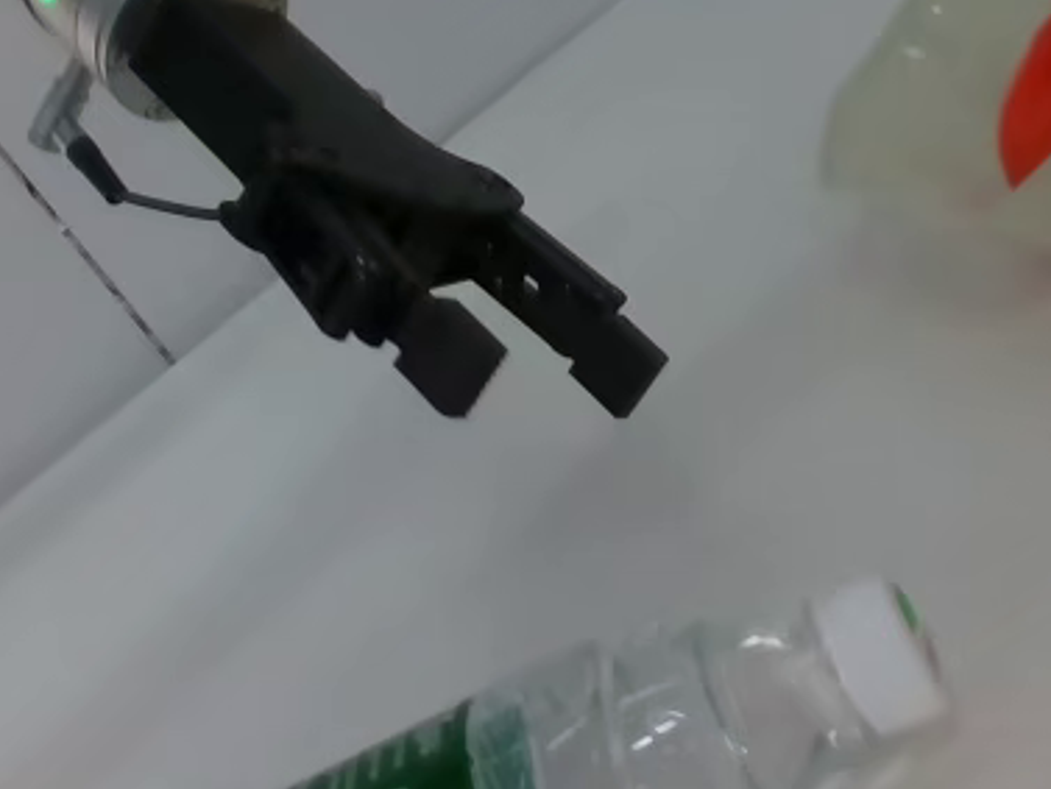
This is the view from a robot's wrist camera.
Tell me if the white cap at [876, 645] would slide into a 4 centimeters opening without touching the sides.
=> yes
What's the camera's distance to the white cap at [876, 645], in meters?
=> approx. 0.352 meters
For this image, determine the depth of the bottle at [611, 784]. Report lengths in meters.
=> approx. 0.358 meters
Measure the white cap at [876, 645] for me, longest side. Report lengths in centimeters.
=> approx. 3.1 centimeters
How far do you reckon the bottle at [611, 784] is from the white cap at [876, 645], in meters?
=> approx. 0.063 meters
